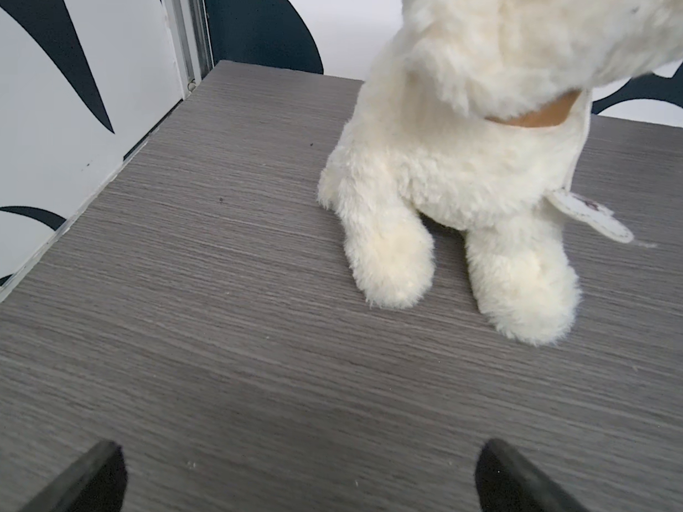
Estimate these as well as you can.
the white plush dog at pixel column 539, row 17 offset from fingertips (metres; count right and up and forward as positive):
[0.062, 0.095, 0.046]
